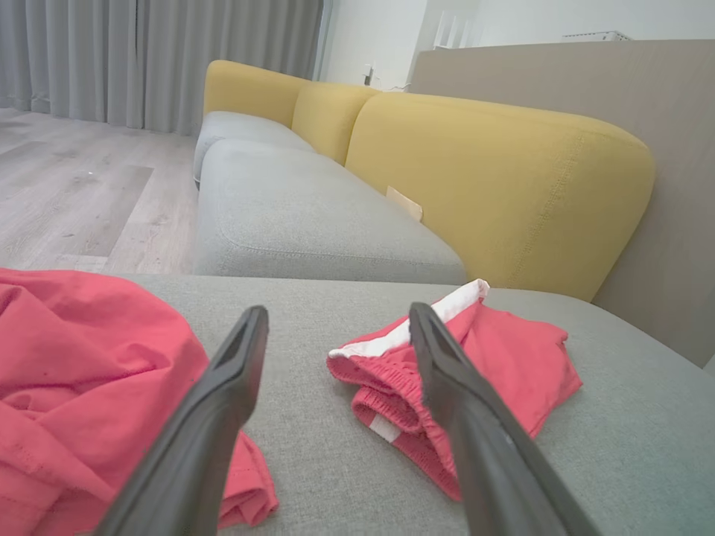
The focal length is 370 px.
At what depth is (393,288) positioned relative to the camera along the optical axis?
0.510 m

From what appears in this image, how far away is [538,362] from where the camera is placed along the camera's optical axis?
1.155ft

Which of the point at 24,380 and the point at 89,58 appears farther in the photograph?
the point at 89,58

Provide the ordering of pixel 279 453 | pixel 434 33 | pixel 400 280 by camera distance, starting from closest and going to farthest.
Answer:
pixel 279 453 < pixel 400 280 < pixel 434 33

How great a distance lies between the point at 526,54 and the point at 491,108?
0.402 metres

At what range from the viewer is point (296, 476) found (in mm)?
213

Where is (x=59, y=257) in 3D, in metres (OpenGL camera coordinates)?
(-0.885, 0.034, -1.018)

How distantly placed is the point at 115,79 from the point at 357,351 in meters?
3.682

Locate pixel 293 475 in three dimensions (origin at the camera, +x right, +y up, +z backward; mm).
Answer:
(-38, -126, -212)

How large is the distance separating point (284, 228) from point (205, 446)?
636 millimetres

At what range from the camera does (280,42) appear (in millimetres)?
3265

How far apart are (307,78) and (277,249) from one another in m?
3.341

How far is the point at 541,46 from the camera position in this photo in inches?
45.00

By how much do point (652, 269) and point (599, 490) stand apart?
748mm

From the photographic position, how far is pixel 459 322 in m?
0.385

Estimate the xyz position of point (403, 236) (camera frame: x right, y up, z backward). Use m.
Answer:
(0.099, 0.068, -0.802)

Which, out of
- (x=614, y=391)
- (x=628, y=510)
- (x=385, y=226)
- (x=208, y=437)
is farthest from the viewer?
(x=385, y=226)

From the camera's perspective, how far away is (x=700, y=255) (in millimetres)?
743

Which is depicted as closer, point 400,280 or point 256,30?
point 400,280

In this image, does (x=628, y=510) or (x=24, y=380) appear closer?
(x=24, y=380)

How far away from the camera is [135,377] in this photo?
197 millimetres

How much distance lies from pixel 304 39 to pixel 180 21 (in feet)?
3.449

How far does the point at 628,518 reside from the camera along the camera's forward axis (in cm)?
25.0
